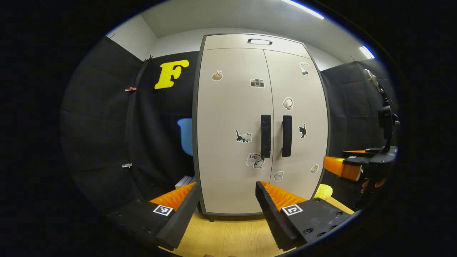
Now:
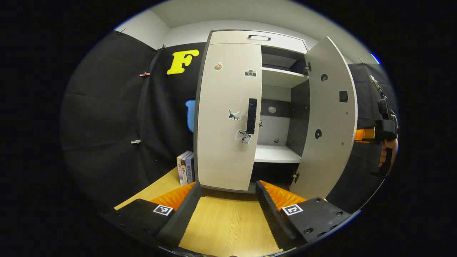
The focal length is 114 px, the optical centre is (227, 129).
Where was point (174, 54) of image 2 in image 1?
[162, 65]
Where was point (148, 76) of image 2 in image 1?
[135, 92]
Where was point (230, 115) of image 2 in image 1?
[238, 138]
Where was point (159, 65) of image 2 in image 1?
[145, 78]
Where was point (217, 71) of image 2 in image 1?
[217, 82]
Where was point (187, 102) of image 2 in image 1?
[179, 121]
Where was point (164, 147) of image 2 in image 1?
[158, 171]
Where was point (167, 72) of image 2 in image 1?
[155, 86]
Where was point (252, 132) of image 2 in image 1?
[267, 155]
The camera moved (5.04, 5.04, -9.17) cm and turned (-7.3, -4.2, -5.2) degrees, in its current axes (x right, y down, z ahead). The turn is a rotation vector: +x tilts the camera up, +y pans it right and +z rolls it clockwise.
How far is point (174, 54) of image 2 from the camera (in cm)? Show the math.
In image 1: (162, 65)
Lens distortion: too large to triangulate
Depth by eye ≈ 79.0 cm
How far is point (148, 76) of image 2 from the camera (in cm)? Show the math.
In image 1: (135, 92)
Lens distortion: too large to triangulate
Depth by eye ≈ 79.7 cm
